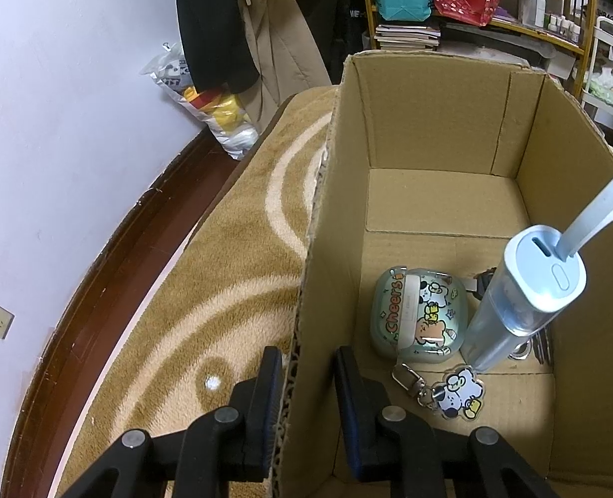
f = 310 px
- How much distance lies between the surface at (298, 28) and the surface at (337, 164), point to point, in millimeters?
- 863 mm
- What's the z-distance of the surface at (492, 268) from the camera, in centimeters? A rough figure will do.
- 18 cm
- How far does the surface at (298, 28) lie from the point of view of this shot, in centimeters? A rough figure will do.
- 73 cm
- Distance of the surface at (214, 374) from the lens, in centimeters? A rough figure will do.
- 20 cm
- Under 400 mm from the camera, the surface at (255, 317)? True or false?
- true
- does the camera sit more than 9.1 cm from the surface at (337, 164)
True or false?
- true
